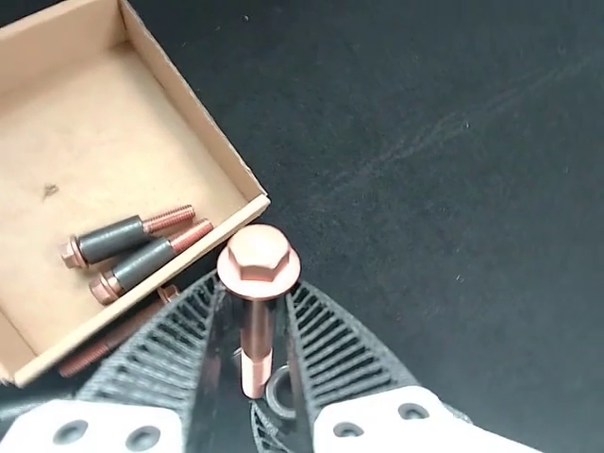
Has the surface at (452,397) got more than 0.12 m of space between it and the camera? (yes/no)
yes

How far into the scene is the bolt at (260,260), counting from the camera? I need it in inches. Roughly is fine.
4 in

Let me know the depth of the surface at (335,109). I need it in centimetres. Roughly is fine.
30 cm

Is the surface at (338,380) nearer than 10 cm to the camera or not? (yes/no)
yes

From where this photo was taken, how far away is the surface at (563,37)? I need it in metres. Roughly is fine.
0.38 m

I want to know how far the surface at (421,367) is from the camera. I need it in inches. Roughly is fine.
11 in

